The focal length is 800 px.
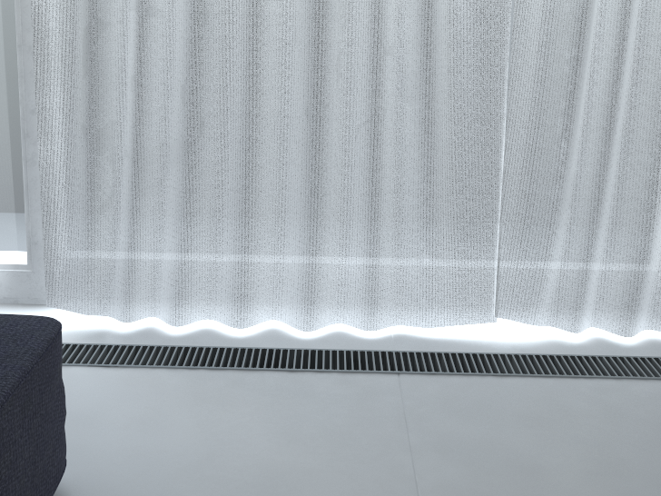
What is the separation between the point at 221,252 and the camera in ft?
6.59

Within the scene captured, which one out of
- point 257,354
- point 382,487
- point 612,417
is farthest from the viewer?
point 257,354

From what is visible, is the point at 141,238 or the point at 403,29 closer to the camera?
the point at 403,29

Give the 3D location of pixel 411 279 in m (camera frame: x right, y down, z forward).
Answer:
(0.20, 0.08, 2.02)

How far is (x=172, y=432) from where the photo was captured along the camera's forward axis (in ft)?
5.26

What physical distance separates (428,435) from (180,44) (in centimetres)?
102

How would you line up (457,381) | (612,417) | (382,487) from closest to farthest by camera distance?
(382,487), (612,417), (457,381)

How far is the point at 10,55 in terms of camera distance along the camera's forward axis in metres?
1.99

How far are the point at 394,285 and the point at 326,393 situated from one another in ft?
1.27

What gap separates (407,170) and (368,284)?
297 mm

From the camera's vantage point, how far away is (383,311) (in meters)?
2.03

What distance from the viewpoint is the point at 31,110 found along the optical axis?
6.57 ft

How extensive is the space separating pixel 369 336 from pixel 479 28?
80 cm

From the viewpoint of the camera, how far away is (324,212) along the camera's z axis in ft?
6.35

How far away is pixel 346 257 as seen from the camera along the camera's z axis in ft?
6.63

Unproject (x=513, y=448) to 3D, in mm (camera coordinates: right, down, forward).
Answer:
(346, 374, 1582)

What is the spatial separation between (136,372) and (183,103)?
62 centimetres

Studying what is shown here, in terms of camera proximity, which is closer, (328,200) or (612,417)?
(612,417)

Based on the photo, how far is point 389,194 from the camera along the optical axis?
6.41 ft

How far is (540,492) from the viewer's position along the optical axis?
145 centimetres

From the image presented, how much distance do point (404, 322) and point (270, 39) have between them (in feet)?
2.56

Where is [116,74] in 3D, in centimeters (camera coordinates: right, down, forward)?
(-51, -41, 187)

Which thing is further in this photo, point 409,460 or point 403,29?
point 403,29
